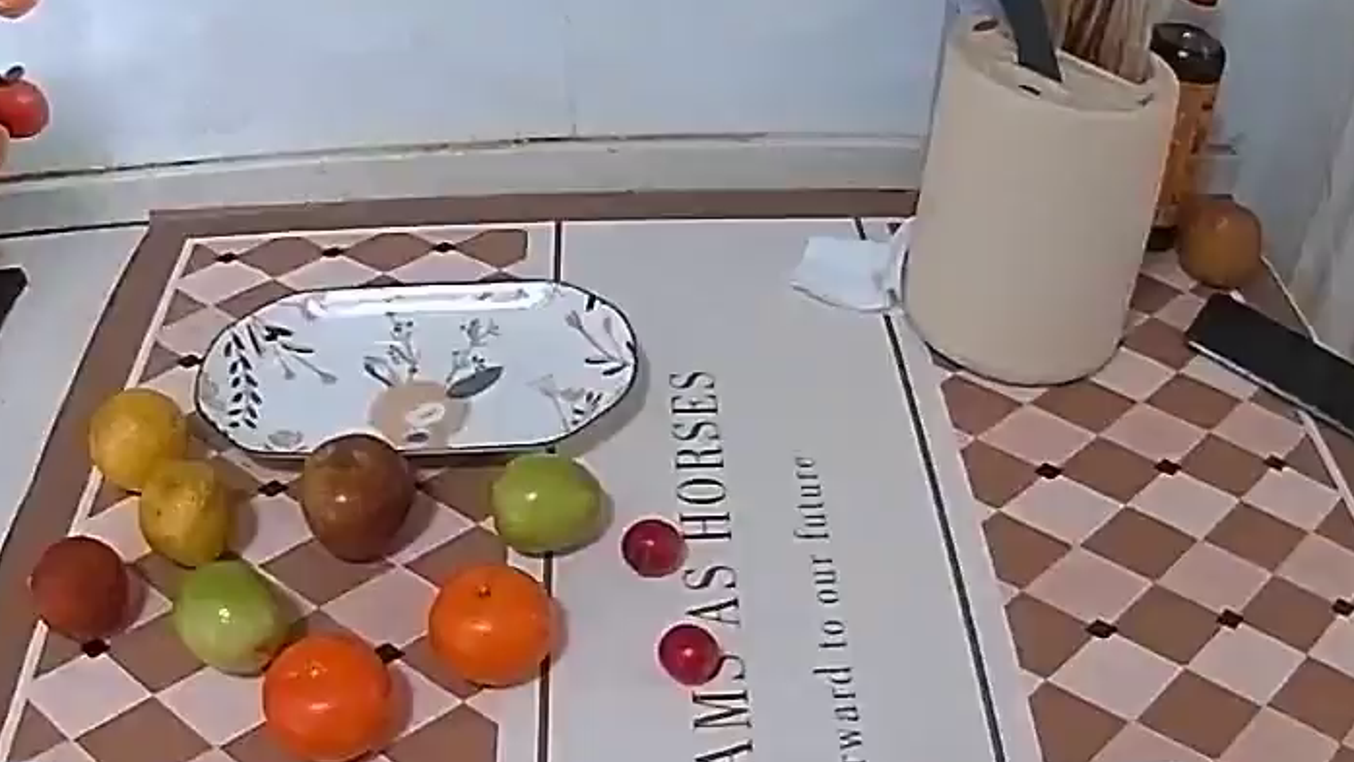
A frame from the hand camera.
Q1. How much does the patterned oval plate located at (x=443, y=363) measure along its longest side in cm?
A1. 28.4 centimeters

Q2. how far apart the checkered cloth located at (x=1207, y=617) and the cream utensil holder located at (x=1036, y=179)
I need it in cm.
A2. 27.3 centimeters

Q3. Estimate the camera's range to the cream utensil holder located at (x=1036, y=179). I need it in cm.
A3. 66.1 centimeters

